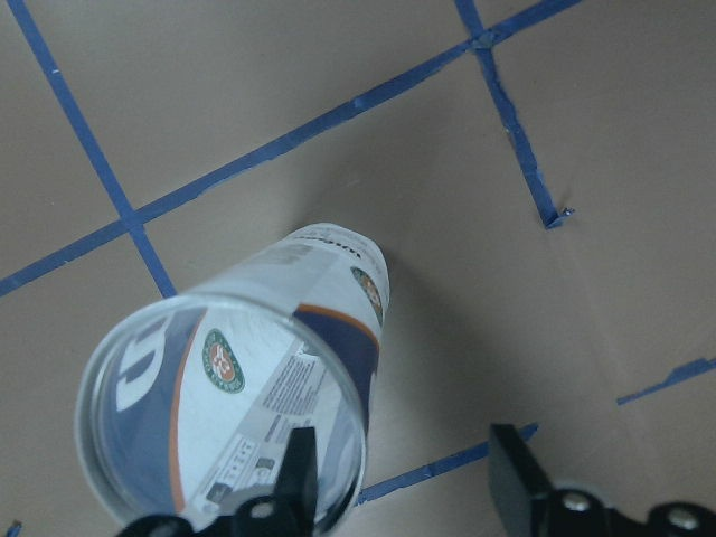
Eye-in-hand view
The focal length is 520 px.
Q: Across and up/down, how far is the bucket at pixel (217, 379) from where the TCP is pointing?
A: 7.3 cm to the left / 0.5 cm up
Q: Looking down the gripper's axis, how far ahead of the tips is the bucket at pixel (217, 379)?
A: 5.9 cm
